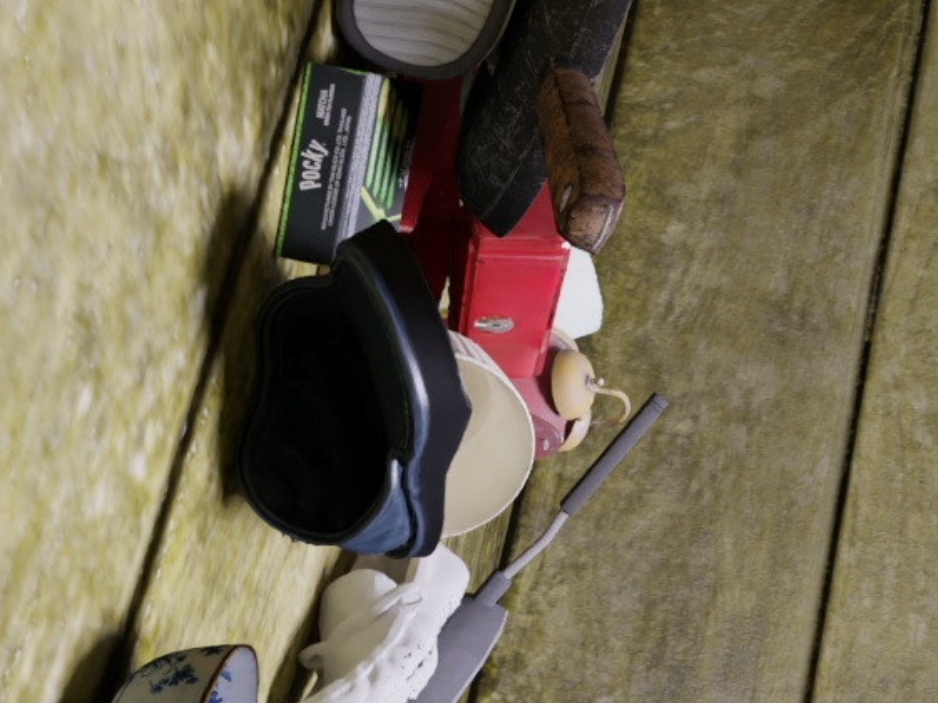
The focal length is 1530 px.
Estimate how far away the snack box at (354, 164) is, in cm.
69.4
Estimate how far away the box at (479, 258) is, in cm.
86.1
